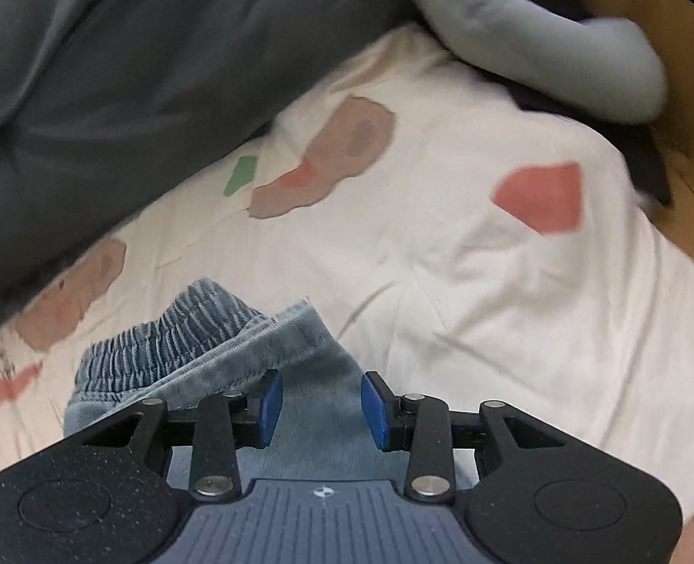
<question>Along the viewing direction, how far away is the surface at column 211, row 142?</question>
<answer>14.3 in</answer>
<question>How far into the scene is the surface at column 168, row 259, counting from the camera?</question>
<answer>12.6 in</answer>
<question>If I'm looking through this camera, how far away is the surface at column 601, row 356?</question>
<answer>8.1 in</answer>
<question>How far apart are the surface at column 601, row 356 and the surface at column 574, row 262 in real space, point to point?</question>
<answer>2.8 in</answer>
